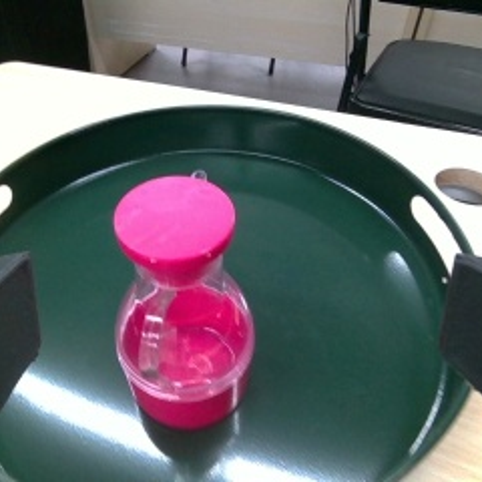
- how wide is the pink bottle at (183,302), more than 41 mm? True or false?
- True
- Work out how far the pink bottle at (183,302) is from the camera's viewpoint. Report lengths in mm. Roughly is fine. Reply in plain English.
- The camera sees the pink bottle at (183,302) at a depth of 162 mm.
